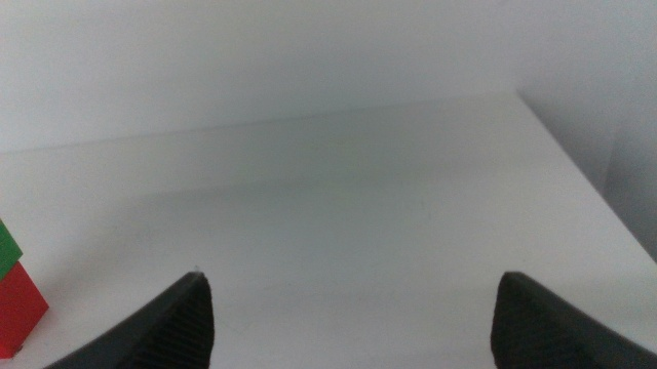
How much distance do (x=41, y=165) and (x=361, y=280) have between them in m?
0.499

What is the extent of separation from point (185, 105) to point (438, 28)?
0.344 metres

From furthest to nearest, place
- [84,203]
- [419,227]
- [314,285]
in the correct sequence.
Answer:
[84,203] > [419,227] > [314,285]

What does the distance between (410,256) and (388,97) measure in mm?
302

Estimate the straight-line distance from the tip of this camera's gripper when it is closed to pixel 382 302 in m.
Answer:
0.228

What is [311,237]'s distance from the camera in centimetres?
41.4

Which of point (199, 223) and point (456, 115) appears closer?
point (199, 223)

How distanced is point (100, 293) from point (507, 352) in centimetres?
36.2

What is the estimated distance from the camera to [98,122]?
25.53 inches

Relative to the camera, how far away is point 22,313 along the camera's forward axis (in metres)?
0.351

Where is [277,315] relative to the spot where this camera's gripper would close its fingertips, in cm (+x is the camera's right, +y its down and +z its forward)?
(-4.0, 6.2, 22.2)

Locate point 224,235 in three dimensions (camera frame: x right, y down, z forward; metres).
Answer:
(-0.091, 0.045, 0.435)

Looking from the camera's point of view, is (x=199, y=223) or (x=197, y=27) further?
(x=197, y=27)

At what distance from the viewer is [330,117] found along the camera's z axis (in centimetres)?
63.2

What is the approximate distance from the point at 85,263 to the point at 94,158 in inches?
9.52

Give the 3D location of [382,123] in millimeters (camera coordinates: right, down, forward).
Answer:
(78, -81, 594)

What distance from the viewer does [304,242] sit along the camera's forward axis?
0.409 meters

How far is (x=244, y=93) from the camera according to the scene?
61.9cm

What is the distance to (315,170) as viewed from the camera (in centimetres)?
51.5

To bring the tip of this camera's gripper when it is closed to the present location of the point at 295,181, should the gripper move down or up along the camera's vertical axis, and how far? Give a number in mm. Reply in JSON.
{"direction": "up", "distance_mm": 37}

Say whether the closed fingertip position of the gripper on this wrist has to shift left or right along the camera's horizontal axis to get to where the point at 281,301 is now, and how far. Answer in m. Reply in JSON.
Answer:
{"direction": "left", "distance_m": 0.038}

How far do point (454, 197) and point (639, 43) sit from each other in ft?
1.157

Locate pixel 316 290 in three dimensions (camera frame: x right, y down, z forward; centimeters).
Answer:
(-0.4, 8.0, 35.8)

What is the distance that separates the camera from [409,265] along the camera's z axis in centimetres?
36.6

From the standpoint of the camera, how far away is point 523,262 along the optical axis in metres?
0.353

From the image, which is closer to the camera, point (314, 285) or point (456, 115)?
point (314, 285)

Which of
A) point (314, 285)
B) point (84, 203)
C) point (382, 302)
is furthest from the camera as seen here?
point (84, 203)
